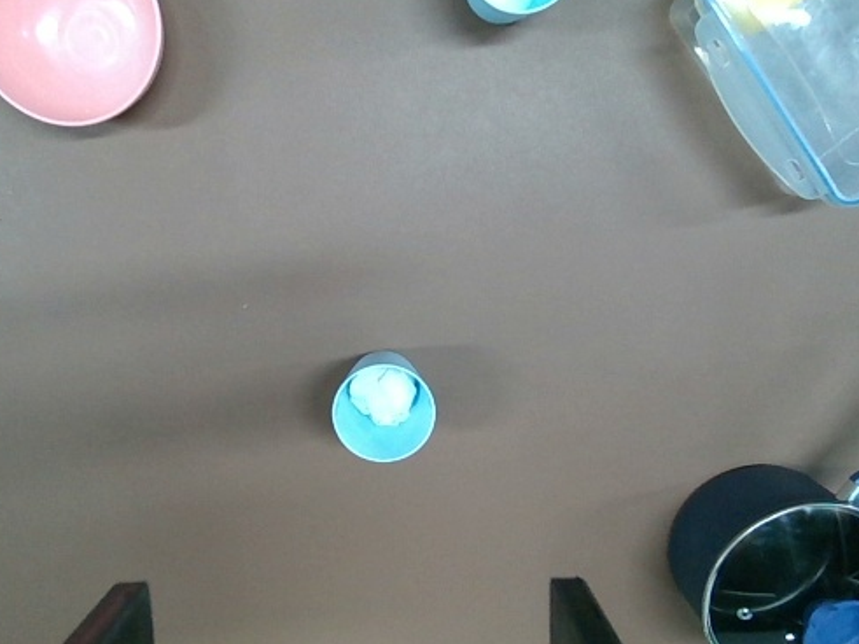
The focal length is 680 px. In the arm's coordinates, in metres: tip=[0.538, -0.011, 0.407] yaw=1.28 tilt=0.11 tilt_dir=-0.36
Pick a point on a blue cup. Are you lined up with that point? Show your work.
Blue cup: pixel (377, 443)
Spot straight below the gripper: (383, 301)
Gap right in the picture ≈ -0.006 m
Gap up in the picture ≈ -0.107 m
Picture right, in the arm's axes = (cos(yaw), sin(yaw)) = (cos(1.28), sin(1.28)) = (0.287, 0.958)
Picture up, in the arm's axes = (-sin(yaw), cos(yaw)) = (-0.958, 0.287)
Move = gap right · picture right + gap up · picture up = -0.006 · (0.287, 0.958) + (-0.107) · (-0.958, 0.287) = (0.101, -0.036) m
Target = tip + move = (0.538, -0.011) + (0.101, -0.036) = (0.639, -0.047) m
Distance to move = √(0.101² + (-0.036)²) = 0.107 m
Lined up (within 0.02 m)? 0.107 ≥ 0.02, so no
